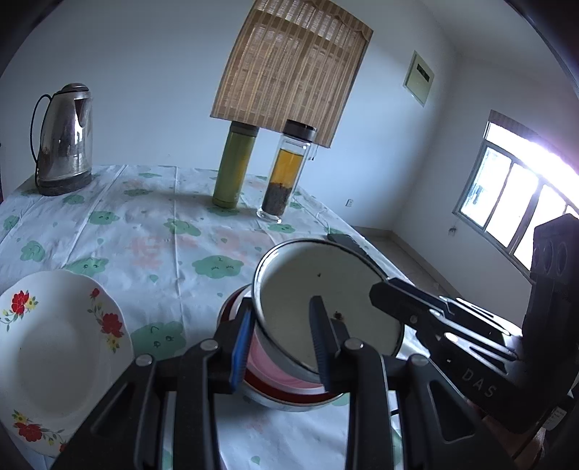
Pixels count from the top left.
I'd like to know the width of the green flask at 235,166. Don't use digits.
fifty-seven millimetres

